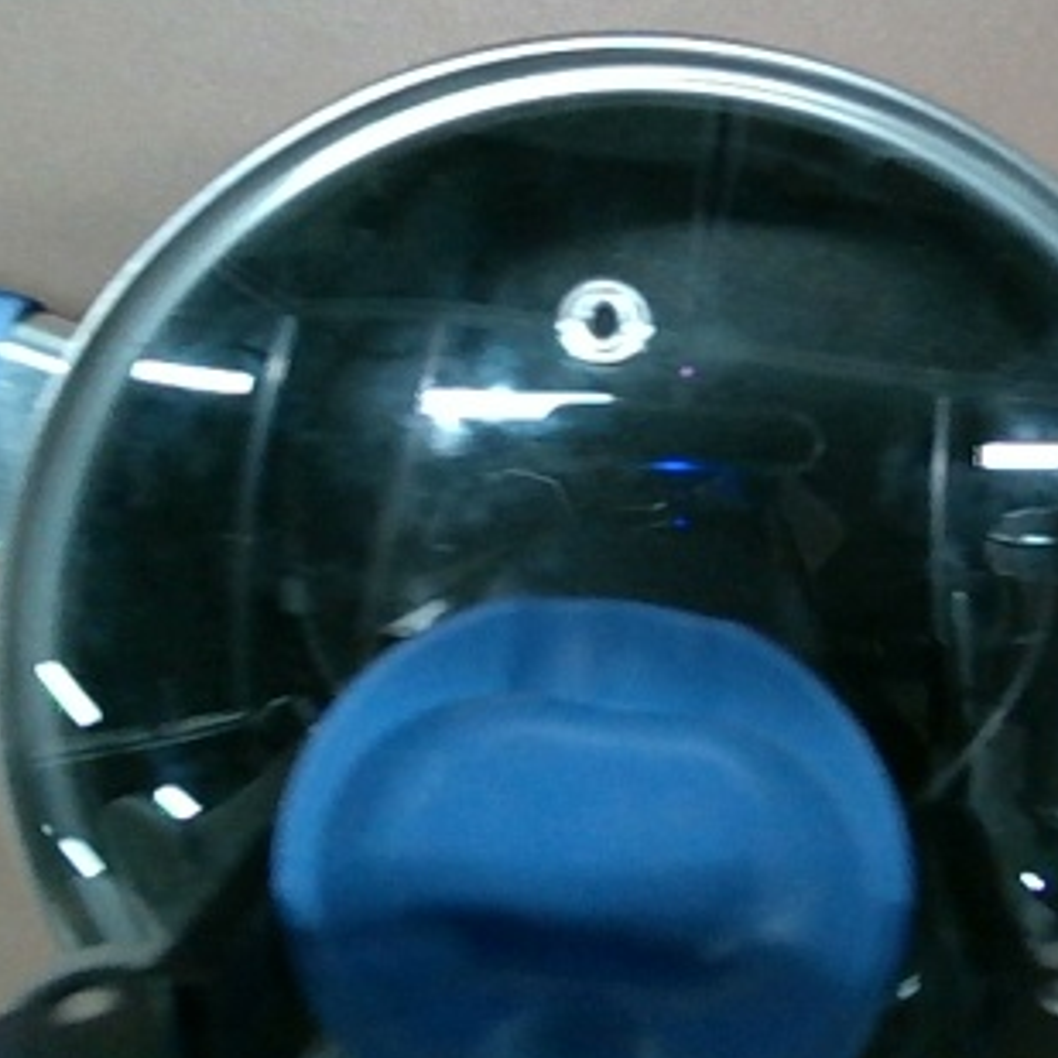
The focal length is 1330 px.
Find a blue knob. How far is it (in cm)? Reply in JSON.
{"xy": [597, 888], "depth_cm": 12.0}
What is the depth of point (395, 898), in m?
0.121
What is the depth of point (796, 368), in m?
0.174
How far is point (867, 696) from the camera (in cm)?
17.0
